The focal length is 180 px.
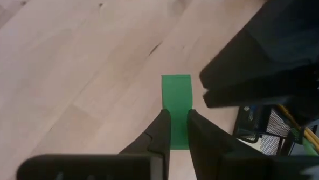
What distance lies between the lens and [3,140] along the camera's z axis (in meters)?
0.18

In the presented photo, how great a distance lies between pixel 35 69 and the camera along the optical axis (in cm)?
18.2

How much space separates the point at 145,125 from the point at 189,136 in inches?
6.97

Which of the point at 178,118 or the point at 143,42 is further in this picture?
the point at 143,42

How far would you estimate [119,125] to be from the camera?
0.787ft

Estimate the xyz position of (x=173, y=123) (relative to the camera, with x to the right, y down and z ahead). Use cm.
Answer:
(0.9, 2.0, 10.9)

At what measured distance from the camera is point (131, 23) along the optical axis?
229mm

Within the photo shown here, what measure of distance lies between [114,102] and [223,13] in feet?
0.82

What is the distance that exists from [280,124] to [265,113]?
1.33 inches

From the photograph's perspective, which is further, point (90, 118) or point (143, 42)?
point (143, 42)

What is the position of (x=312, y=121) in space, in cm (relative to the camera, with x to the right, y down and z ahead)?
(11.2, 2.3, 12.9)

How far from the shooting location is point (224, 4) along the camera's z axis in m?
0.32

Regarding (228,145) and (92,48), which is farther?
(92,48)

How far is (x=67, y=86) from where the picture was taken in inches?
7.88

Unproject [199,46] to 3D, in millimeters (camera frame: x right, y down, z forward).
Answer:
(67, -74, 297)

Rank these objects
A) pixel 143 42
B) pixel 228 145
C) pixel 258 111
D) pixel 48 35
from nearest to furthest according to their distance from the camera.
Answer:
1. pixel 228 145
2. pixel 48 35
3. pixel 143 42
4. pixel 258 111

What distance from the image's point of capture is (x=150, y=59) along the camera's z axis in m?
0.25

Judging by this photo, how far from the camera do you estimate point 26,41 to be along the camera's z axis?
174mm

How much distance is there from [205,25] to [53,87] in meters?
0.25

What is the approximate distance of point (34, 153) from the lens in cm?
19.1

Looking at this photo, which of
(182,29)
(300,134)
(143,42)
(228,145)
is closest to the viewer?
(228,145)

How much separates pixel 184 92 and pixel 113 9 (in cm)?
16.1

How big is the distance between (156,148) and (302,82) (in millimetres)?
121
